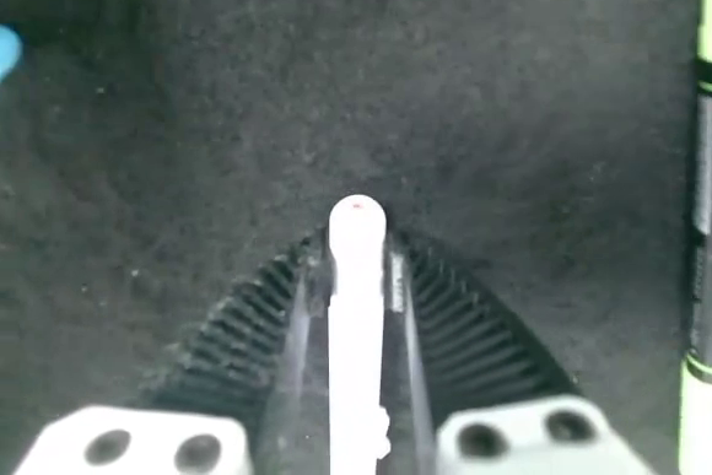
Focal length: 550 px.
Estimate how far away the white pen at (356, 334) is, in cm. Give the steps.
Actual size ~ 1.3 cm
Edge pixels: (328, 335), (382, 334)
Apparent size = sqrt((382 - 328)**2 + (335 - 334)**2) = 54 px
Depth = focal length * actual size / apparent size = 550 * 1.3 / 54 = 13.2 cm
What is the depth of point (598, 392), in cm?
13.7
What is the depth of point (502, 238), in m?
0.119
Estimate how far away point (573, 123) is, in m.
0.107
